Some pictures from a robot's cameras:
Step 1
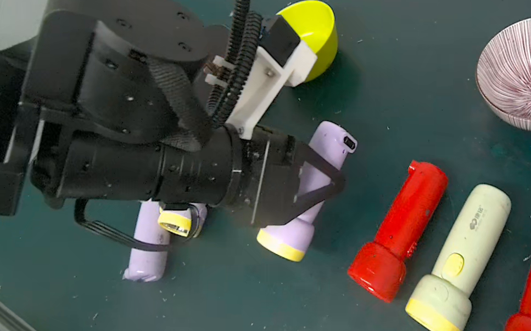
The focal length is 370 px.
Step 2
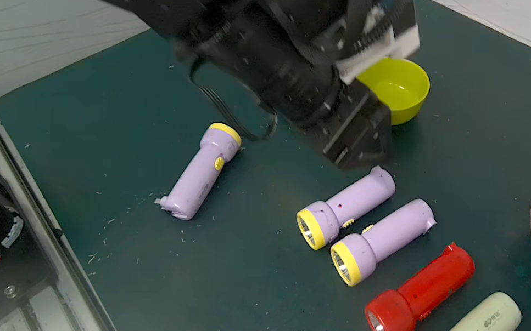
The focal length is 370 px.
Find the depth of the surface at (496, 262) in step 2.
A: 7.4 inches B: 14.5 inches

B: 14.5 inches

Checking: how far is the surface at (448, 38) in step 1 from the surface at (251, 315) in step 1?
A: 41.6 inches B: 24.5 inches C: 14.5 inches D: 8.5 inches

C: 14.5 inches

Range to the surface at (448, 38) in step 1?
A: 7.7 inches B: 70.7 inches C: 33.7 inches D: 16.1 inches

D: 16.1 inches

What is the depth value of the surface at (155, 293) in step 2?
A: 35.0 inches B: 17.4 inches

B: 17.4 inches

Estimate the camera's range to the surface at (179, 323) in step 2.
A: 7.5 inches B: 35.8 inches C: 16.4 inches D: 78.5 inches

C: 16.4 inches

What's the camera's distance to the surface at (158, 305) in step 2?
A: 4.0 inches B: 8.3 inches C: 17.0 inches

C: 17.0 inches

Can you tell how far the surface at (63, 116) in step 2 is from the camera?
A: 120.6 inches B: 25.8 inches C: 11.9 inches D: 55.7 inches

B: 25.8 inches

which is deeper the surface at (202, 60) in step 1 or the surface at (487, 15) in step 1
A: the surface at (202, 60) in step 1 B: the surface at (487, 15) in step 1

B: the surface at (487, 15) in step 1

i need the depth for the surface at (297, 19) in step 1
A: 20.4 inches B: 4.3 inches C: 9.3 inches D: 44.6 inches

A: 20.4 inches

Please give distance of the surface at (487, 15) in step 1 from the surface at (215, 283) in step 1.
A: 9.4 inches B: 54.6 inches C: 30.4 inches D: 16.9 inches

D: 16.9 inches

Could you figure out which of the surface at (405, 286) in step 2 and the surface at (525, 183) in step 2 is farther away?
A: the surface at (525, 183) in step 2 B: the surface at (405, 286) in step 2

A: the surface at (525, 183) in step 2

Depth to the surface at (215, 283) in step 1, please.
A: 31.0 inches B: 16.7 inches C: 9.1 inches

B: 16.7 inches

